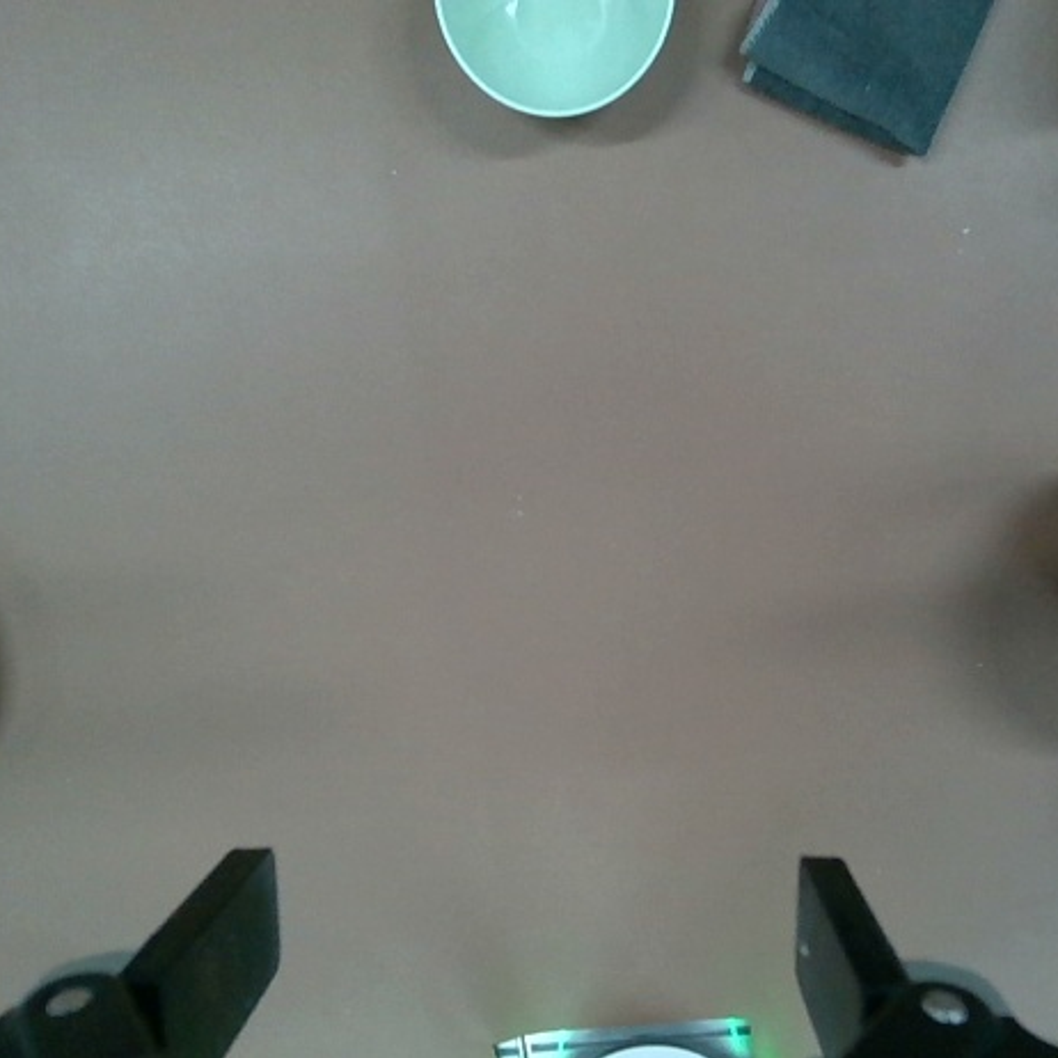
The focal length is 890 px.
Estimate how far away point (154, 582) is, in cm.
57.7
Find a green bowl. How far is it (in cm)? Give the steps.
Location: (553, 46)
Opposite edges: (456, 59), (653, 59)
Size in the image = 653 − 456 = 197 px
True size ≈ 10.3 cm
Distance = focal length × true size ÷ size in the image = 890 × 10.3 ÷ 197 = 46.5 cm
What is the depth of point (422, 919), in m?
0.647
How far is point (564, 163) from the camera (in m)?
0.506
